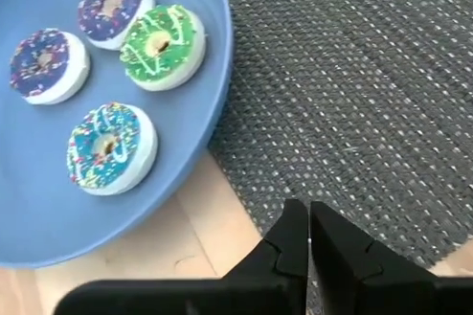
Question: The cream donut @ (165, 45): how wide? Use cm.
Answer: 4.8 centimetres

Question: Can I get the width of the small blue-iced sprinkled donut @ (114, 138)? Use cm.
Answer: 4.7 centimetres

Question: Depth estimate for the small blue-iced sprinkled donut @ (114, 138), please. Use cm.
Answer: 15.6 centimetres

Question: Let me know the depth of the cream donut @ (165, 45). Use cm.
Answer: 16.6 centimetres

